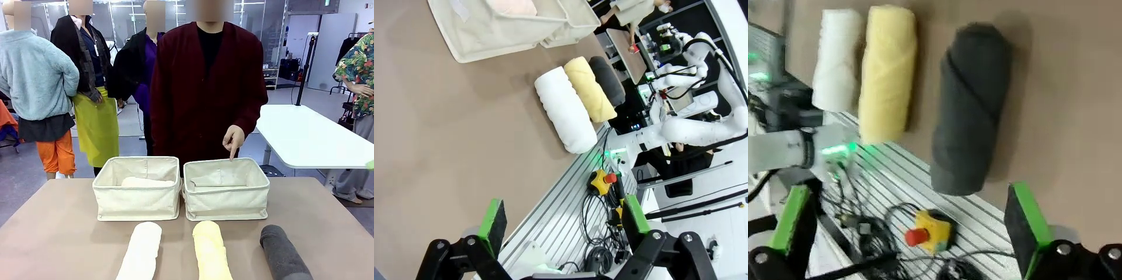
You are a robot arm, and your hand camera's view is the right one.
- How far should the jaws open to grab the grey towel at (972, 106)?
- 7.7 cm
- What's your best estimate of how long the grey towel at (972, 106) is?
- 21.0 cm
